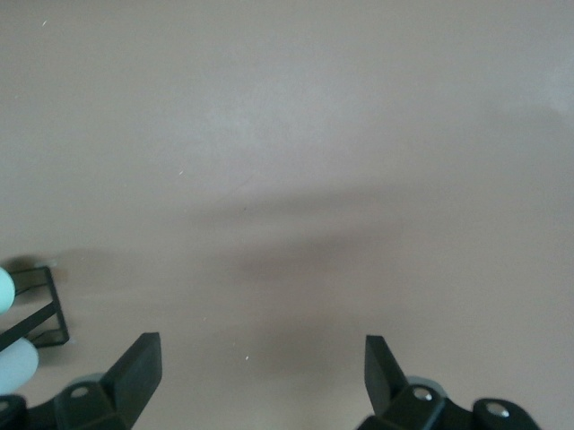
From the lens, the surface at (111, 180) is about 52.5 centimetres away.
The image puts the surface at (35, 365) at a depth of 49.3 centimetres.
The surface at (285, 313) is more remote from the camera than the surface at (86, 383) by 45.1 centimetres.
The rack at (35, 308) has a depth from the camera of 55.0 centimetres.
